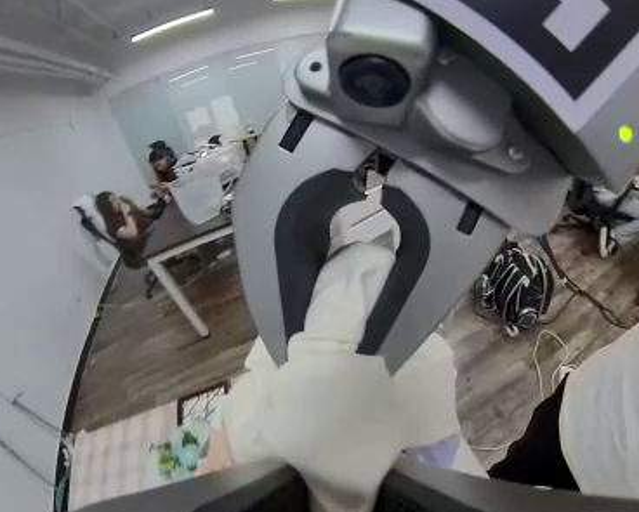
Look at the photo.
[INFO] distance the surface at (x=151, y=384) to the surface at (x=492, y=202): 1.9 m
[INFO] distance the surface at (x=252, y=257) to the surface at (x=153, y=387): 1.7 m
[INFO] distance the surface at (x=553, y=318) to the surface at (x=474, y=346): 0.6 m
[INFO] the surface at (x=553, y=318) distance from lens: 1.3 m
[INFO] the surface at (x=492, y=202) vs the surface at (x=153, y=387) farther: The surface at (x=153, y=387)
